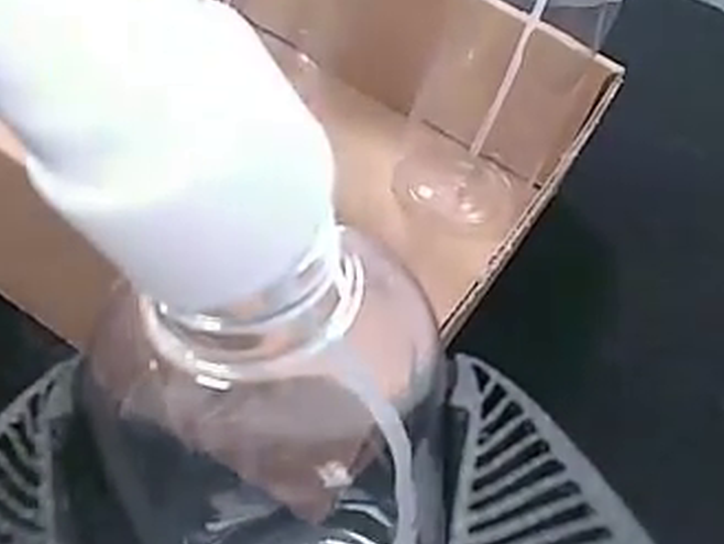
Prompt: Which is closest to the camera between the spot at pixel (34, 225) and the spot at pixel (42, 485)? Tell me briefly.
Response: Closer: the spot at pixel (42, 485)

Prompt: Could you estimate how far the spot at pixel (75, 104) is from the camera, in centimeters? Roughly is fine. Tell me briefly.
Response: 7 cm.

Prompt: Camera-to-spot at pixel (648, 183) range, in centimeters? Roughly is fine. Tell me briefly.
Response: 33 cm from the camera.

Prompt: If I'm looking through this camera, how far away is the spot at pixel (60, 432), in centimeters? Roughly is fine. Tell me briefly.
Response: I'd say 11 cm.

